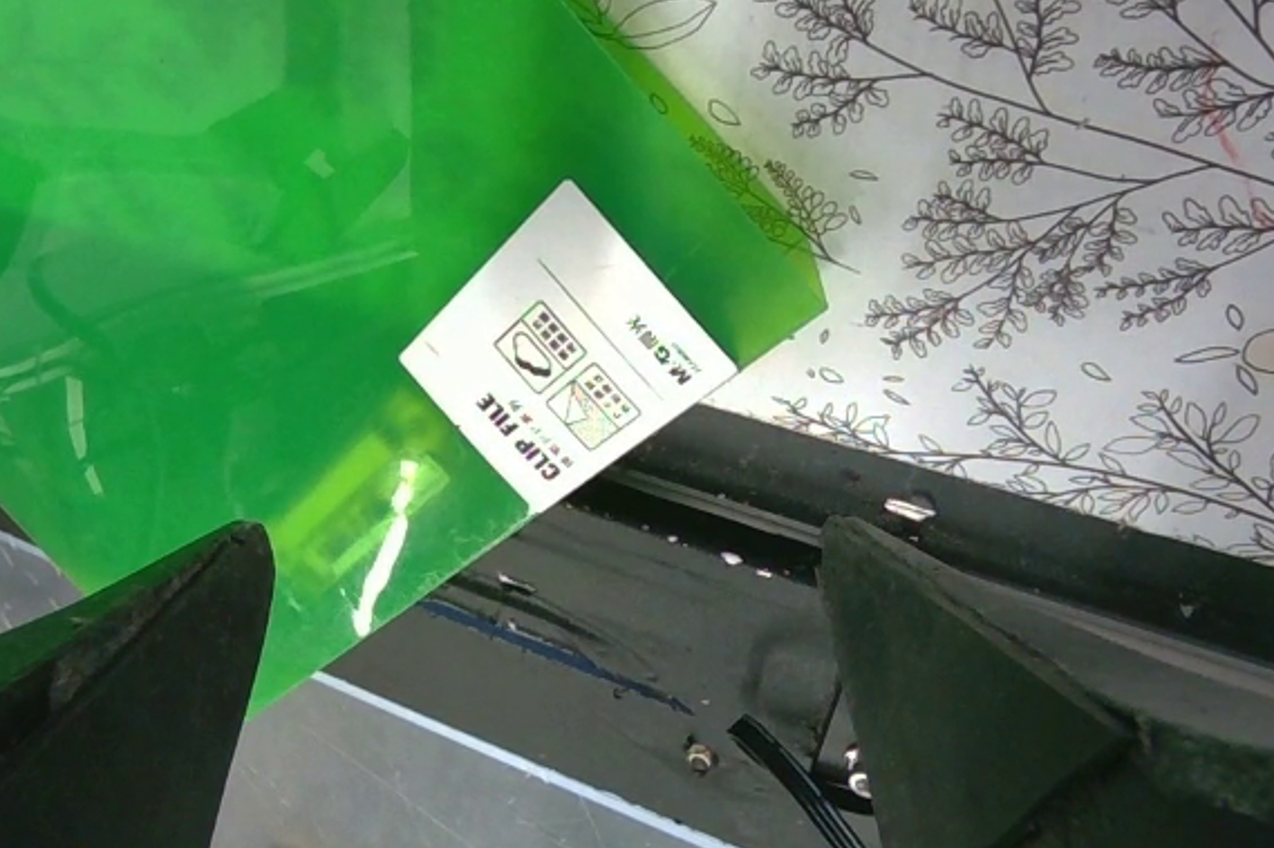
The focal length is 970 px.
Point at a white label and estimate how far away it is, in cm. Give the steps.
Position in the image: (563, 359)
Edges: (483, 269), (636, 442)
Apparent size = sqrt((636 - 483)^2 + (442 - 269)^2) = 231 px
True size: about 5.2 cm
Distance from the camera = focal length * true size / apparent size = 970 * 5.2 / 231 = 21.8 cm
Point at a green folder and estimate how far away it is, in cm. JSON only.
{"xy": [207, 101], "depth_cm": 24.0}
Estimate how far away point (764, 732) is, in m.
0.25
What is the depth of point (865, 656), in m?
0.13
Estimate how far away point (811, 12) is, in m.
0.17
